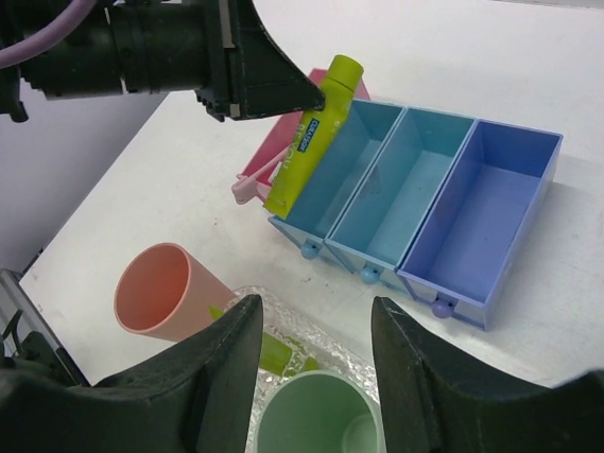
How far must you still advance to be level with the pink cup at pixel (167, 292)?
16.8cm.
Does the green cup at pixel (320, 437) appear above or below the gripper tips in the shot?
Below.
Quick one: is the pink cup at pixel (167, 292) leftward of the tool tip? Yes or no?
yes
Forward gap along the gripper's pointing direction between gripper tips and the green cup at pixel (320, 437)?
2.2cm forward.
